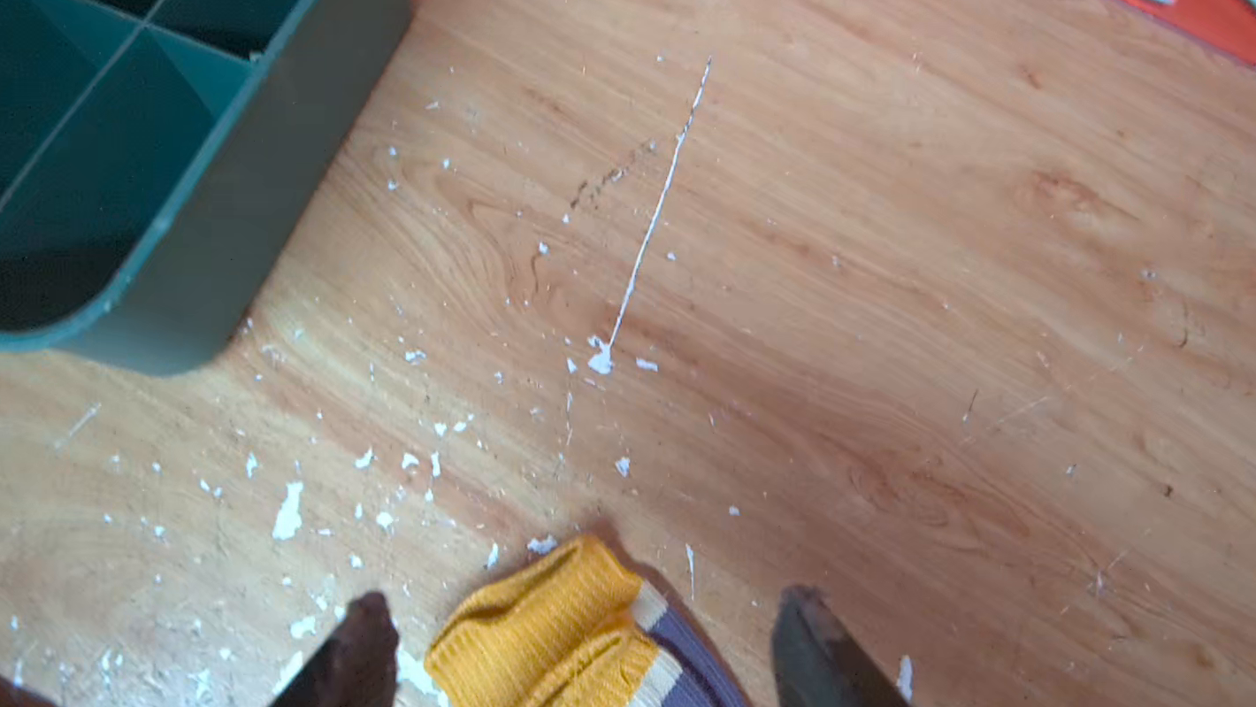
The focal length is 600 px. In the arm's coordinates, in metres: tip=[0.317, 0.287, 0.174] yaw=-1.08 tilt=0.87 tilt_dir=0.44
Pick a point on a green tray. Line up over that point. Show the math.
Green tray: at (86, 14)
Spot straight below the gripper: (560, 581)
Error right in the image ≈ -0.193 m
Error up in the image ≈ 0.196 m
Image right, in the arm's axes = (cos(yaw), sin(yaw)) = (cos(-1.08), sin(-1.08)) = (0.471, -0.882)
Image up, in the arm's axes = (-sin(yaw), cos(yaw)) = (0.882, 0.471)
Move = error right * image right + error up * image up = -0.193 * (0.471, -0.882) + 0.196 * (0.882, 0.471) = (0.082, 0.263) m
Target = tip + move = (0.317, 0.287) + (0.082, 0.263) = (0.399, 0.550) m
Distance to move = sqrt(0.082^2 + 0.263^2) = 0.275 m
Lined up already (within 0.02 m)? 0.275 >= 0.02, so no
